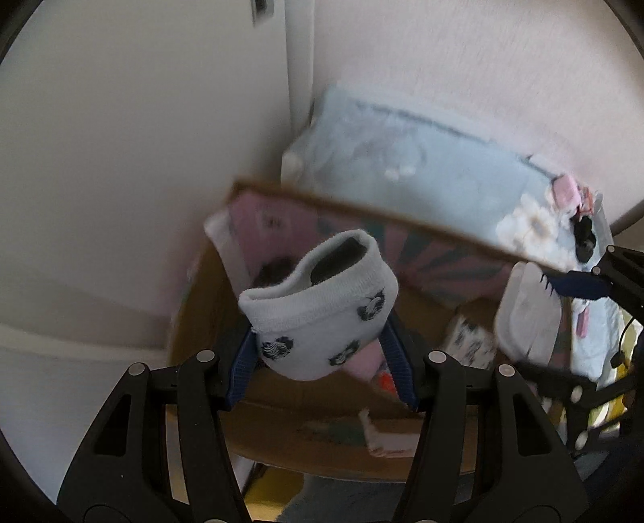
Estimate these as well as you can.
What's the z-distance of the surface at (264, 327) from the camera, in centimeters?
9.1 cm
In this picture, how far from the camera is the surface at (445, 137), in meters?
0.277 m
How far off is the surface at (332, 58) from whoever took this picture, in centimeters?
25.9 cm
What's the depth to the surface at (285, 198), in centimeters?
18.6 cm
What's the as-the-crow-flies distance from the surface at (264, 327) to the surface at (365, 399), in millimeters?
172 mm
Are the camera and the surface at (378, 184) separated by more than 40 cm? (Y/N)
N
